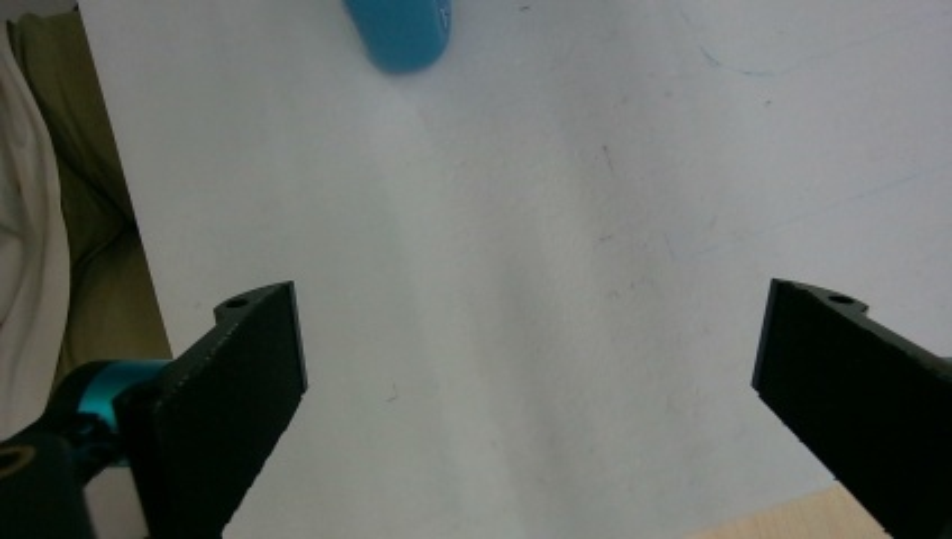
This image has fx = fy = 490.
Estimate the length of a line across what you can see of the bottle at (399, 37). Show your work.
Actual size ≈ 4.1 cm
Opposite edges: (360, 37), (447, 37)
Apparent size = 447 - 360 = 87 px
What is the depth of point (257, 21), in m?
0.254
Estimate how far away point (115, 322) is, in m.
0.356
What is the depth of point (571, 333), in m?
0.235
